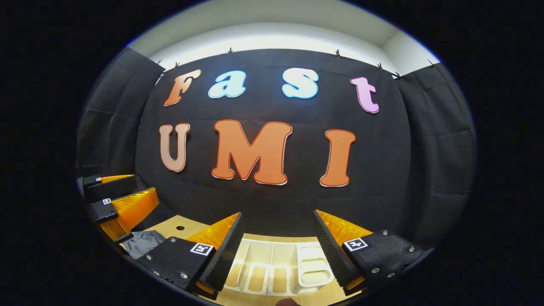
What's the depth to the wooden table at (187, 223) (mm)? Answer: 643 mm or so.
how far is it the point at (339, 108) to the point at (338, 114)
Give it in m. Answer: That's roughly 0.042 m.
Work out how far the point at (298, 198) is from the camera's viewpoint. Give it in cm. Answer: Estimated at 60.3 cm.
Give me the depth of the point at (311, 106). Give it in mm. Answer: 570 mm, roughly.
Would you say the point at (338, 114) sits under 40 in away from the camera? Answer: Yes.
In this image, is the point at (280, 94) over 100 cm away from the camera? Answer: No.
